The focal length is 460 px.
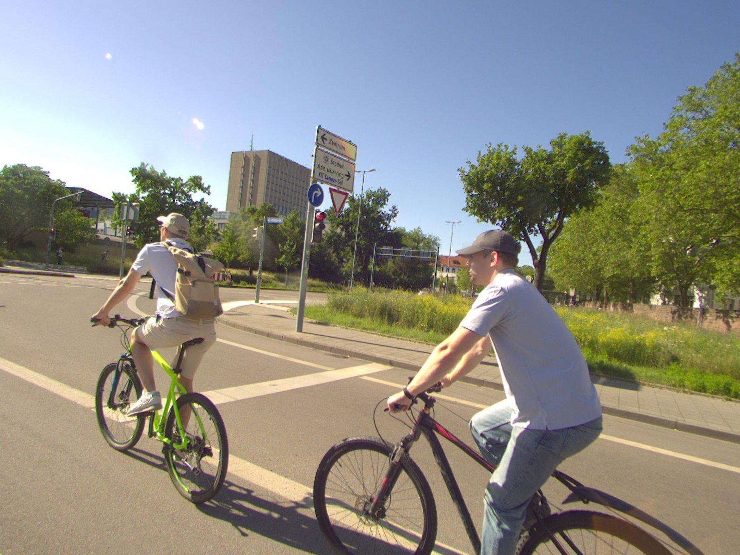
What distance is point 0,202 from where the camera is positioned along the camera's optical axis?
35.8 metres

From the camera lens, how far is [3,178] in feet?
122

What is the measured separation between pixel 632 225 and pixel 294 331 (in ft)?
121

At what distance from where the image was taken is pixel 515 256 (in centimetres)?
207

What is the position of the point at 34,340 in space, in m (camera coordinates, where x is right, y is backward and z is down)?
(-5.56, -7.32, 1.01)

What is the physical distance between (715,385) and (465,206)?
60.6ft

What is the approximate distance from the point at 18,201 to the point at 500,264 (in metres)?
45.0

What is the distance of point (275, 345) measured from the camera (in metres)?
10.4

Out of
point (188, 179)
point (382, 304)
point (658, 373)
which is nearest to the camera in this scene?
point (658, 373)

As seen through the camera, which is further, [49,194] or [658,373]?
[49,194]

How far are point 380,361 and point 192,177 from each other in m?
51.6

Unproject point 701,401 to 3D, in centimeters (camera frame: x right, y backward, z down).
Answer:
(638, -901, 231)

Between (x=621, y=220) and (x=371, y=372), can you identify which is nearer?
(x=371, y=372)

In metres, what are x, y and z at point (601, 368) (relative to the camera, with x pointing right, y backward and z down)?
(0.90, -1.82, 0.34)

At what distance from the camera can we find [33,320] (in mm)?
9250

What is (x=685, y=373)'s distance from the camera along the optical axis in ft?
35.0

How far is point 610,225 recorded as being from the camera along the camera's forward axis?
1603 inches

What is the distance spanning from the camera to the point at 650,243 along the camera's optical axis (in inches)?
1433

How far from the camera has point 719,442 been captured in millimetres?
6797

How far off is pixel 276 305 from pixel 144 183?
44.1 meters

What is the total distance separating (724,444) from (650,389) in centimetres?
292

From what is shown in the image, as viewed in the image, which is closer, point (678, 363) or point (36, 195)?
point (678, 363)

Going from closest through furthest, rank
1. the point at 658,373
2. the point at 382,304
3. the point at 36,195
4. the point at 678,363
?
the point at 658,373, the point at 678,363, the point at 382,304, the point at 36,195
